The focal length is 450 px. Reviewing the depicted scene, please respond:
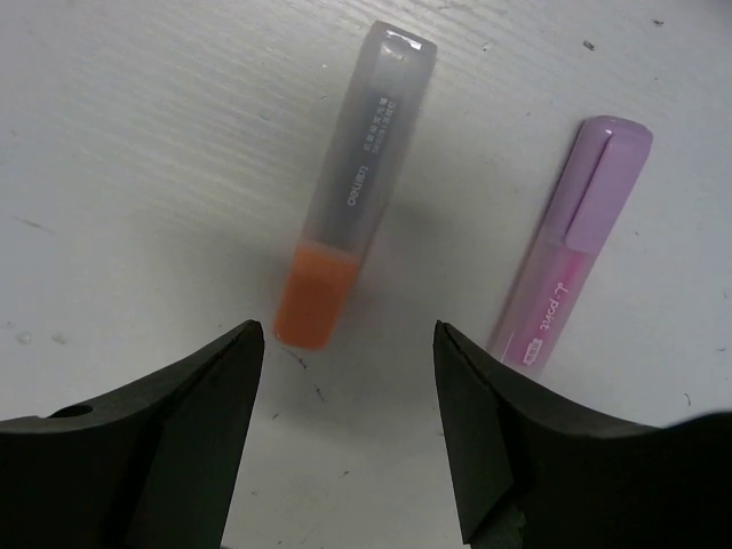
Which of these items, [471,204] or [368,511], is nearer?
[471,204]

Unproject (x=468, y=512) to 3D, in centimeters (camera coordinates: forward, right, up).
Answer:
(10.2, 2.3, -5.3)

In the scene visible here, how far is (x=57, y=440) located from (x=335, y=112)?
0.13 m

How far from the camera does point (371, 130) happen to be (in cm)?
14.6

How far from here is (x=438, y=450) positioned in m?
0.23

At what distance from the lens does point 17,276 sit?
17.9cm

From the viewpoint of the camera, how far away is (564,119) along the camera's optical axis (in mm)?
155

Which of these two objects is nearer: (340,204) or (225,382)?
(225,382)

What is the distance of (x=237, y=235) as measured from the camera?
0.566ft

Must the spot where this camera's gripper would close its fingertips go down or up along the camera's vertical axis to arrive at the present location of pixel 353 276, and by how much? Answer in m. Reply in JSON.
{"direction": "up", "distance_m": 0.018}

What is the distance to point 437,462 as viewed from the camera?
22.9cm

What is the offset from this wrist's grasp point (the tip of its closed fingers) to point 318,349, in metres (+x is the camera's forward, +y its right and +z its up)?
(0.029, -0.013, -0.010)

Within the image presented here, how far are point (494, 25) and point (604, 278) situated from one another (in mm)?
107

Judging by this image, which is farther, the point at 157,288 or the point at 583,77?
the point at 157,288

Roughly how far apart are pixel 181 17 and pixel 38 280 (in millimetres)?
119

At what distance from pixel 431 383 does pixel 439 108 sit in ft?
0.39

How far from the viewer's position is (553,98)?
152 millimetres

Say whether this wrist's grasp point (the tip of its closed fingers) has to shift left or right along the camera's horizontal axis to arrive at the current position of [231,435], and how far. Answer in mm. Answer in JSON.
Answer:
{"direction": "left", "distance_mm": 29}

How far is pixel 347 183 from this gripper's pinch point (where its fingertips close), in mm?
50

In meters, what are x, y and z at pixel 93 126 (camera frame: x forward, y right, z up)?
(0.154, -0.095, 0.054)

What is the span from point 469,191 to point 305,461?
15.5 centimetres

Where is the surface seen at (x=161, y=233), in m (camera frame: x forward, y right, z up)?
(0.172, -0.079, 0.018)

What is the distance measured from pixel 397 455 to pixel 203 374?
0.507ft

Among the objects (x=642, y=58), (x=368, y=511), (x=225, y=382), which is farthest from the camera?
(x=368, y=511)

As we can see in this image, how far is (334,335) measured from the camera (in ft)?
0.63

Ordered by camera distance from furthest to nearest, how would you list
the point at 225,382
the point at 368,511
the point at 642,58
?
the point at 368,511 → the point at 642,58 → the point at 225,382

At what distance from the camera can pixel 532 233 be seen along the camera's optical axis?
17.4 cm
